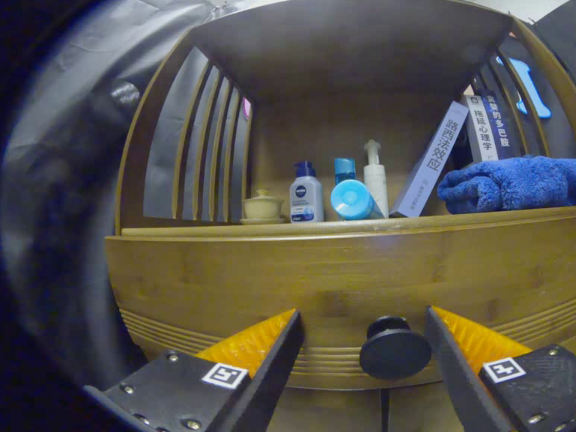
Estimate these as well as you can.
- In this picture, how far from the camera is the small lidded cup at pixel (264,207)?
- Roughly 501 mm.
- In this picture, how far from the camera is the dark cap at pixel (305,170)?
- Roughly 492 mm.
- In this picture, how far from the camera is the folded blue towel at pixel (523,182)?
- Roughly 152 mm.
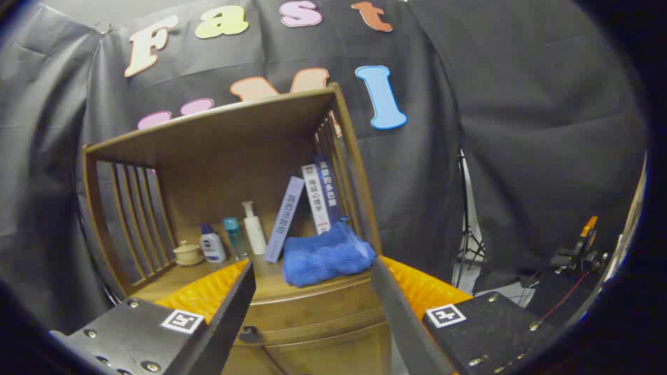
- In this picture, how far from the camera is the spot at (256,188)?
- Roughly 695 mm.
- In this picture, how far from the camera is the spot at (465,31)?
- Roughly 699 mm.
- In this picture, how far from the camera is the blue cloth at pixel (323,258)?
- Roughly 404 mm.
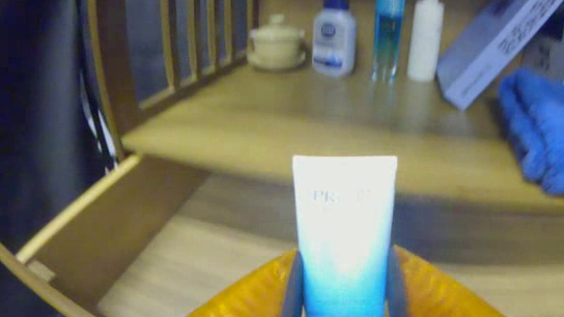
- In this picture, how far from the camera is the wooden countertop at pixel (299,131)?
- Roughly 310 mm.
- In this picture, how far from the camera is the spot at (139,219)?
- Roughly 298 mm.
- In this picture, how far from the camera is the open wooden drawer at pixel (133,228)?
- Roughly 291 mm.
